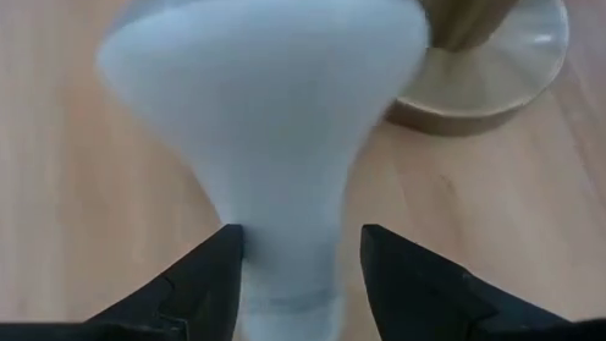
In the gripper frame, the vertical correction needed to align with the white lightbulb is 49 mm up.
The TCP must translate sideways to align with the white lightbulb, by 13 mm to the left.
